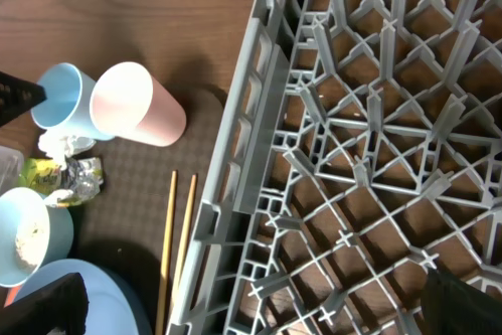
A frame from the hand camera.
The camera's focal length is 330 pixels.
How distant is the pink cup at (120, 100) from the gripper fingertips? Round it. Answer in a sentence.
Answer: The pink cup at (120, 100) lies roughly 0.33 meters from the fingertips.
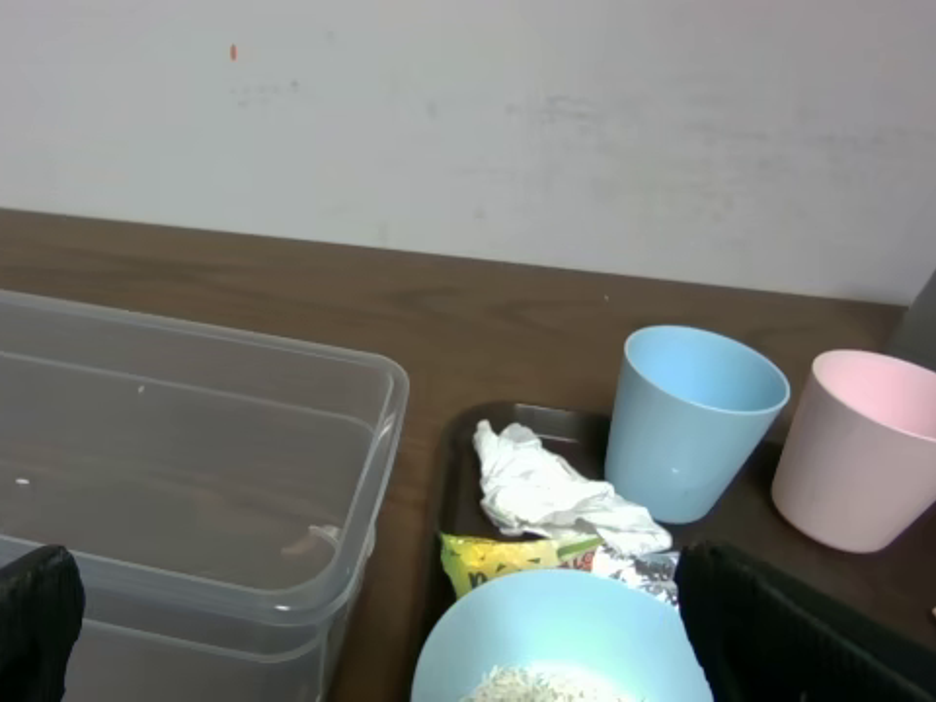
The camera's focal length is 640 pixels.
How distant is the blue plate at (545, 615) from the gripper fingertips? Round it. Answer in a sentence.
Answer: The blue plate at (545, 615) lies roughly 0.17 meters from the fingertips.
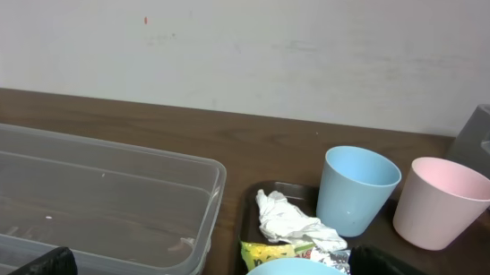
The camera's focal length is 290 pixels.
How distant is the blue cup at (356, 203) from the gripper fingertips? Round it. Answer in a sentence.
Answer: The blue cup at (356, 203) lies roughly 0.24 meters from the fingertips.
